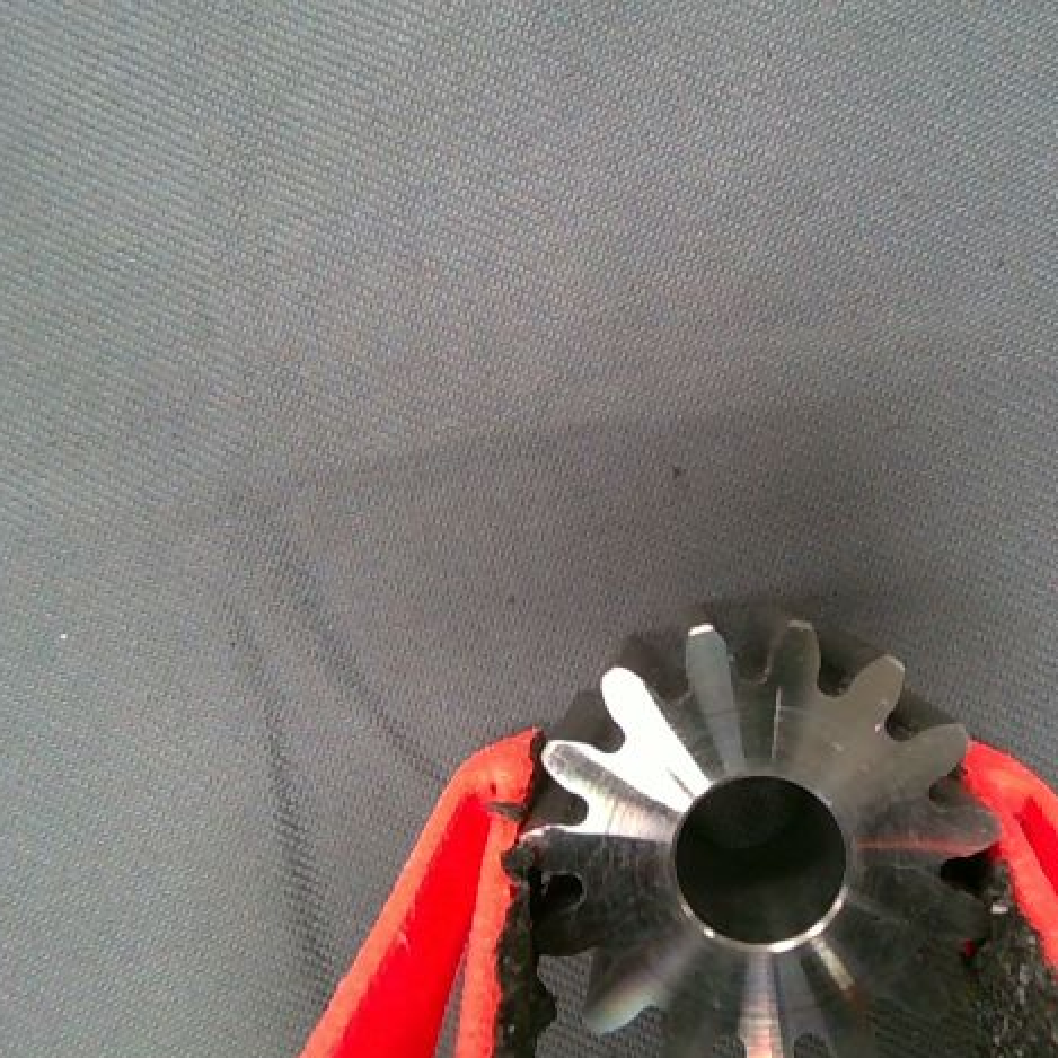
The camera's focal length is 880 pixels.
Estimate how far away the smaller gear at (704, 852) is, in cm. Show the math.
Actual span ≈ 3.8 cm
Edges: (540, 857), (984, 846)
Span in the image = √((984 − 540)² + (857 − 846)²) = 444 px
Distance from the camera = focal length × actual span / span in the image = 880 × 3.8 / 444 = 7.5 cm
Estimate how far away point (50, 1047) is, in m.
0.108
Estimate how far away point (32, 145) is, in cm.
10.5
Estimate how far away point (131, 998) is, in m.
0.108
